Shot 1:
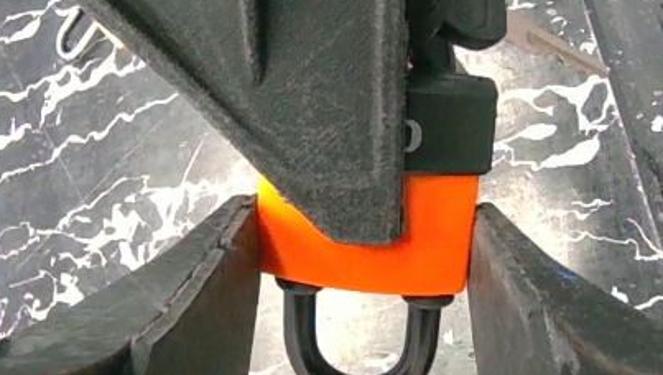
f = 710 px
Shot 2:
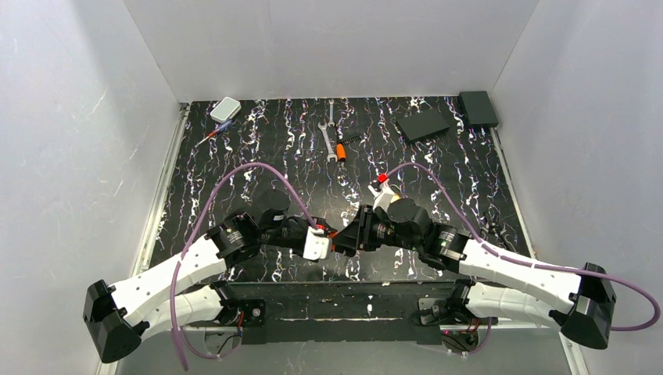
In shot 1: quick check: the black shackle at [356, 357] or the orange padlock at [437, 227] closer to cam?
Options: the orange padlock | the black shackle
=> the orange padlock
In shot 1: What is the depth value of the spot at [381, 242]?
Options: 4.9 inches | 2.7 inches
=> 4.9 inches
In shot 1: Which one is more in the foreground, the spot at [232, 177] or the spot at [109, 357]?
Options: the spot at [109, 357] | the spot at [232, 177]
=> the spot at [109, 357]
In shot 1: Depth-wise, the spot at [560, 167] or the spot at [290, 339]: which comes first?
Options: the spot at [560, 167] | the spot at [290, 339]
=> the spot at [290, 339]
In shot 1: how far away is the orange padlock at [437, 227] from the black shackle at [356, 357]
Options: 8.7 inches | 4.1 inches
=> 8.7 inches
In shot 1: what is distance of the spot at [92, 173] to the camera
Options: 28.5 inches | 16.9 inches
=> 16.9 inches
